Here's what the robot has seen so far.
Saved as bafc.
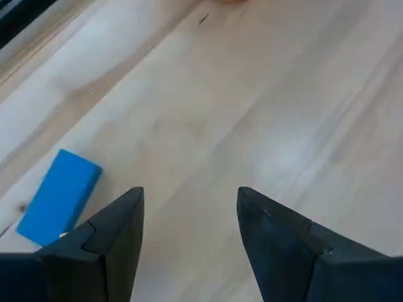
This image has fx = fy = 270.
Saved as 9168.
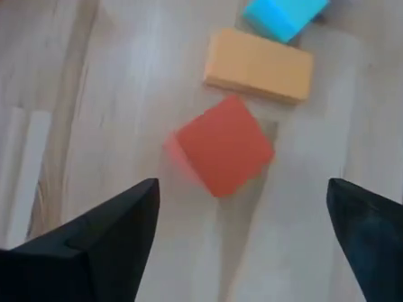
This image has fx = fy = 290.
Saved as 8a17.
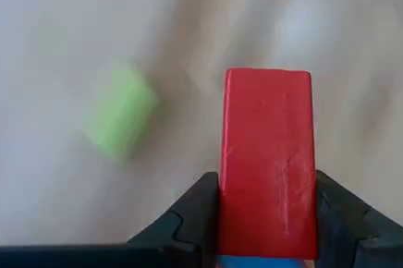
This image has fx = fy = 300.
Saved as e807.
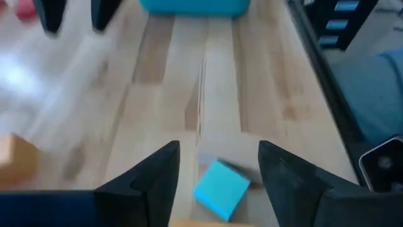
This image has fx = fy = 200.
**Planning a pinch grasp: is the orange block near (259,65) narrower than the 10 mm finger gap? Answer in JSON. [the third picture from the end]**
{"value": false}

